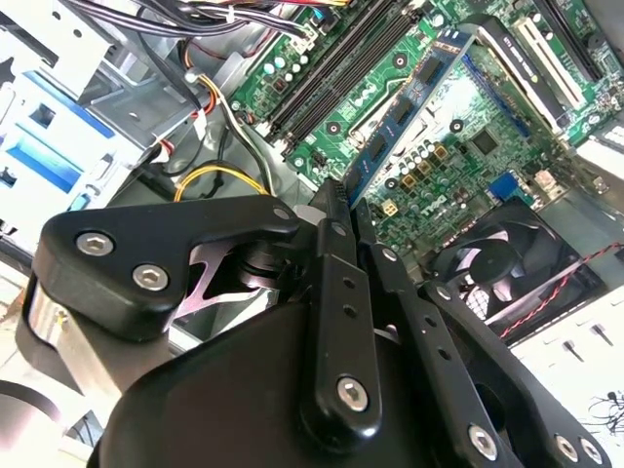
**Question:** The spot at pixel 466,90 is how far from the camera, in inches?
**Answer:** 12.4 inches

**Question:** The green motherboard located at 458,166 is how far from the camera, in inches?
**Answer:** 13.7 inches

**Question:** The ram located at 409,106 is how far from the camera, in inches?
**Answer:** 6.0 inches

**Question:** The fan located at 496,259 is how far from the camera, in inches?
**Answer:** 11.0 inches

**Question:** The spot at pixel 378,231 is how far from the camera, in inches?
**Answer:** 15.1 inches

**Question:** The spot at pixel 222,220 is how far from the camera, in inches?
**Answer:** 4.0 inches

